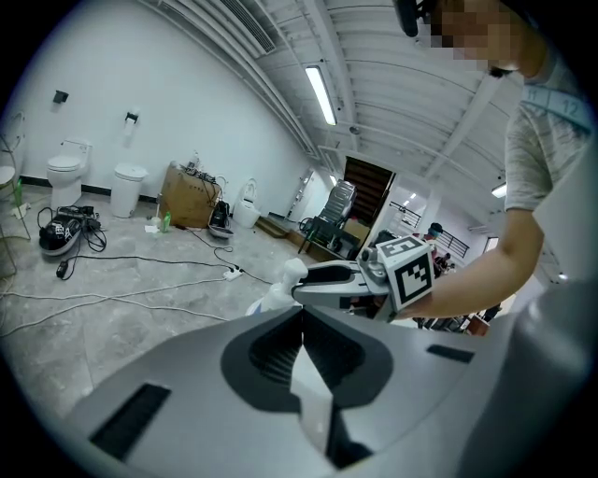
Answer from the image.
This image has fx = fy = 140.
Seen from the camera, of pixel column 190, row 204 and pixel column 265, row 145 the further one is pixel column 265, row 145.
The vector from pixel column 428, row 217 to pixel column 190, row 204 has a length of 4.01 meters.
The camera's distance to pixel column 188, row 206 comes out to 1.45 meters.
Comparing pixel column 361, row 199 and pixel column 428, row 217, the more distant object is pixel column 361, row 199.
From the lens, pixel column 172, row 183 is about 1.32 meters away.
Measured in 3D, the distance from pixel column 379, row 135 to pixel column 265, row 145 is 2.36 meters.
In camera coordinates, pixel column 379, row 135 has a depth of 2.18 meters.
The distance separating pixel column 361, row 199 and pixel column 172, row 183 is roughly 4.53 meters.
